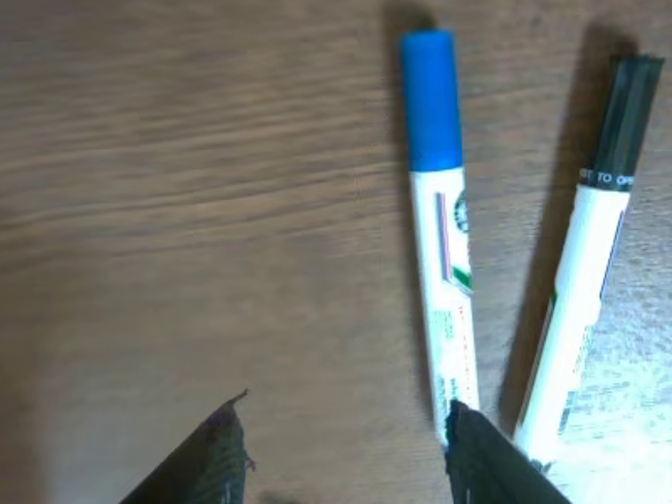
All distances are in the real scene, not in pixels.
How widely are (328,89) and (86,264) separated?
0.330ft

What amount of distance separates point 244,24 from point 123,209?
0.071m

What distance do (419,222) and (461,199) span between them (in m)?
0.014

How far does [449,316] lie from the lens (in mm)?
169

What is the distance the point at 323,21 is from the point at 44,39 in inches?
3.35

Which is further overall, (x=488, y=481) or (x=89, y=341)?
(x=89, y=341)

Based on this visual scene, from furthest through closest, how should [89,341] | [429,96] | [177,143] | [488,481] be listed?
[89,341] > [177,143] > [429,96] > [488,481]

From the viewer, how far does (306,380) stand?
197mm

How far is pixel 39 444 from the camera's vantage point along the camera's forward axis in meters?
0.210

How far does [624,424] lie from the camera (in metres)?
0.196

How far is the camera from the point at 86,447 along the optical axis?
20.9cm

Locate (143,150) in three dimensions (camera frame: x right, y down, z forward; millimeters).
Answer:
(-61, -32, 174)

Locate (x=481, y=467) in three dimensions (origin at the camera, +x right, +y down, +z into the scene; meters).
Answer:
(0.020, 0.029, 0.074)

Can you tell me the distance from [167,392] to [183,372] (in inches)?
0.42

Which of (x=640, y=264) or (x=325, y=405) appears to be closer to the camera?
(x=640, y=264)

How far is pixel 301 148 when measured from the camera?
171 millimetres

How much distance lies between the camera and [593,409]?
195 mm

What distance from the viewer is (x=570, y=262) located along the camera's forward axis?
0.544 ft

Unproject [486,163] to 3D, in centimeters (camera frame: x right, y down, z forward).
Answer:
(4.8, -2.8, 17.0)

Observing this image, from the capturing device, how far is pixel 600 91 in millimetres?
162

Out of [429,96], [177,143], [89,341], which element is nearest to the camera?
[429,96]

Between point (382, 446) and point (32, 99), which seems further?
point (382, 446)

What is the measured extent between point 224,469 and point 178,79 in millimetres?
125
